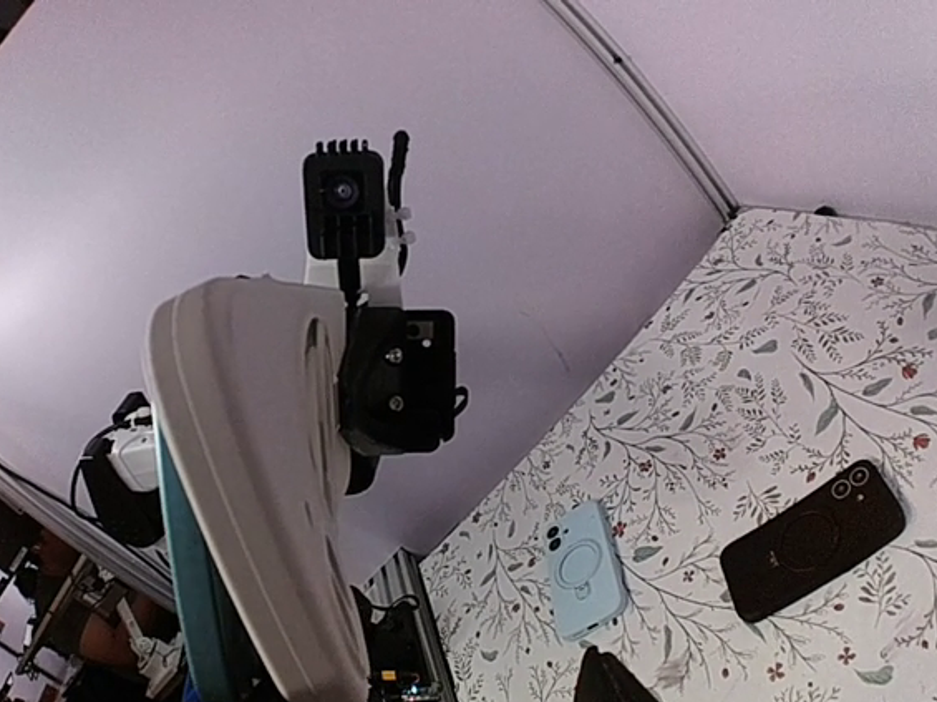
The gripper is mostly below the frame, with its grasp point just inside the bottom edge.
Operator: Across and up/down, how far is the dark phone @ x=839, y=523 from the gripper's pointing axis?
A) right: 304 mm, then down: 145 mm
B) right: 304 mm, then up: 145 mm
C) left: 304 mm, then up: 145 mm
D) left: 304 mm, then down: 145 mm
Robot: A) right: 304 mm, then down: 145 mm
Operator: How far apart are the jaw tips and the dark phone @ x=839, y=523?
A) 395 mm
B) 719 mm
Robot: A) 395 mm
